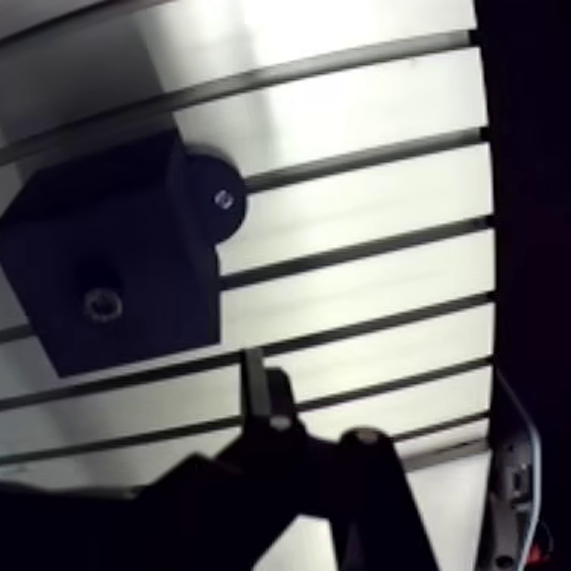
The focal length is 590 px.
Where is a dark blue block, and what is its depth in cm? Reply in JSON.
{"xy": [105, 234], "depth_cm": 21.3}
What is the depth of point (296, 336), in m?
0.336
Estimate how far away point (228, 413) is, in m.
0.357
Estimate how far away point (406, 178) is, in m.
0.274
